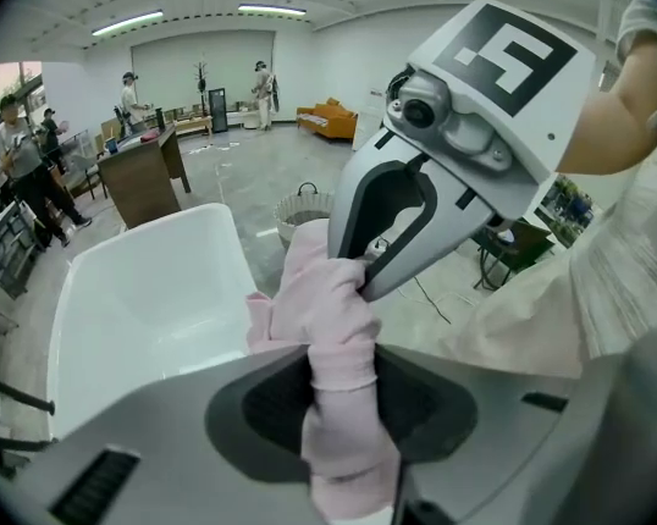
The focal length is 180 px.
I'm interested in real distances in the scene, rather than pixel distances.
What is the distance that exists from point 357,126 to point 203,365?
3971 mm

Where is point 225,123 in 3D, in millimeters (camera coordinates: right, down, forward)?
(-2617, -3438, 3595)

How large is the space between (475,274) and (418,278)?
66.9 cm

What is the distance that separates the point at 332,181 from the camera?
2.207 metres

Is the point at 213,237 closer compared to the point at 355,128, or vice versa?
the point at 213,237

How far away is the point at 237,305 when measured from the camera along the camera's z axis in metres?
0.839

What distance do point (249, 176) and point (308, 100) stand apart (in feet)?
13.239

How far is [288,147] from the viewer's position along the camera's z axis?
3.005 meters

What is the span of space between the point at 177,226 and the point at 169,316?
1.502ft

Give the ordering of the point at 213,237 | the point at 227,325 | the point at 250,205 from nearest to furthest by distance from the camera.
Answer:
the point at 213,237, the point at 227,325, the point at 250,205

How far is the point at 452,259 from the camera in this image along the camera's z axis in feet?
4.896

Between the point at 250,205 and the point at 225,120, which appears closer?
the point at 250,205

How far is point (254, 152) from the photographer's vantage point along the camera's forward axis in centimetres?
272.7

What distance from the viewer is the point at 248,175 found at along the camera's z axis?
6.971 ft

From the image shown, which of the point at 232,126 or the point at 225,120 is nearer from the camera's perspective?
the point at 225,120

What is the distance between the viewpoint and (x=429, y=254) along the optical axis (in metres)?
0.092

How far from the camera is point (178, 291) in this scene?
723 millimetres

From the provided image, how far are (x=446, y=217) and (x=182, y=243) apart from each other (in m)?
0.886

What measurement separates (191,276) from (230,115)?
17.262 feet

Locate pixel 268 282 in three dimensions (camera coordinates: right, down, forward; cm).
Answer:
(-39.0, 13.1, 115.9)

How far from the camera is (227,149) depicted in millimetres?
2766

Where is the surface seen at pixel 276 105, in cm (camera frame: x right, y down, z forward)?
(-142.0, -415.6, 389.1)

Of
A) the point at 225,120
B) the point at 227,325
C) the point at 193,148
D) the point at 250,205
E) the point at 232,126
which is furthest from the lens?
the point at 232,126
